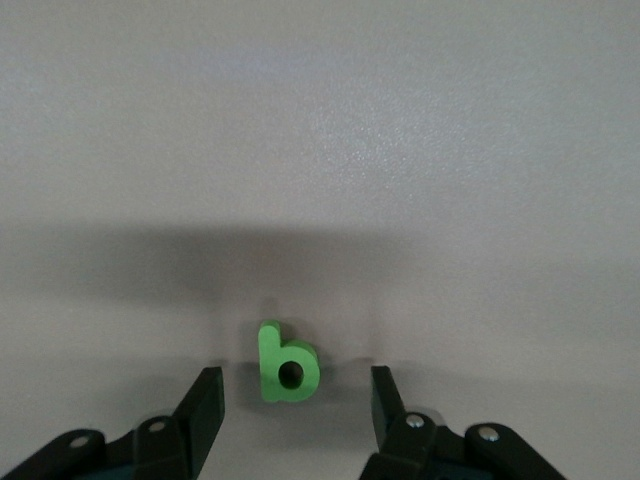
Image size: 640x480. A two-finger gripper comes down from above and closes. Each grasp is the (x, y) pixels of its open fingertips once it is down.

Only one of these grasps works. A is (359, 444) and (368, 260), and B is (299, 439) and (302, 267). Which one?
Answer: B

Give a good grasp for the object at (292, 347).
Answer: [[235, 356], [346, 352]]

